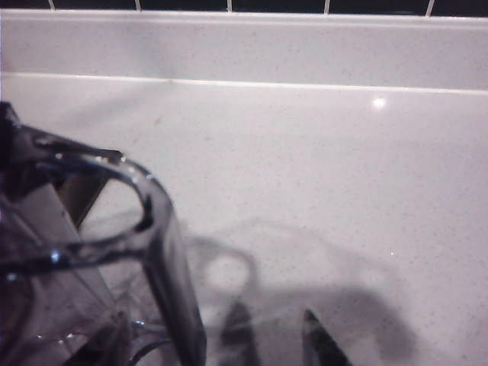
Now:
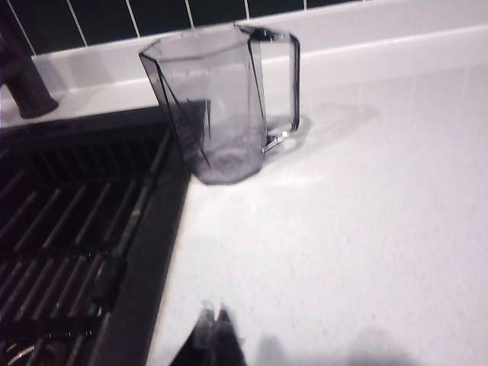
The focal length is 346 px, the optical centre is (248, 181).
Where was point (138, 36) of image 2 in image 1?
[52, 8]
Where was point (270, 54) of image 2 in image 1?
[256, 77]
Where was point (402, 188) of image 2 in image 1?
out of view
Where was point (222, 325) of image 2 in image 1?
on the gripper
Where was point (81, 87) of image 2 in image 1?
out of view
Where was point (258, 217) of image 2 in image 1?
out of view
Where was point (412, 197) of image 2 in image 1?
out of view
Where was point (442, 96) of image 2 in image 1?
out of view
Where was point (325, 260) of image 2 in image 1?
out of view
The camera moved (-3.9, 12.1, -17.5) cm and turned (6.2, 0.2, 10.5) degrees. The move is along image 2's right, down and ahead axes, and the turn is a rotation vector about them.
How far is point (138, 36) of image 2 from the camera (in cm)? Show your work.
Match in image 1: (52, 8)
Lens distortion: small
Corrected for the turn = (52, 8) rotated by (-6.2, -0.2, -10.5) degrees = (35, 88)
Parallax in x = 35 - 138 = -103 px
Pixels from centre = 35 - 248 = -213 px
Depth = (focal length * move right - pixels from centre * move ahead) / parallax = (346 * (-3.9) - (-213) * (-17.5)) / (-103) = (-1349.4 - 3727.5) / (-103) = -5076.9 / (-103) = 49.3 cm
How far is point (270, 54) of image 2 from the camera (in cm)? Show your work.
Match in image 1: (256, 77)
Lens distortion: small
Corrected for the turn = (256, 77) rotated by (-6.2, -0.2, -10.5) degrees = (239, 117)
Parallax in y = 117 - 54 = 63 px
Pixels from centre = 117 - 181 = -64 px
Depth = (focal length * move down - pixels from centre * move ahead) / parallax = (346 * 12.1 - (-64) * (-17.5)) / 63 = (4186.6 - 1120) / 63 = 3066.6 / 63 = 48.7 cm
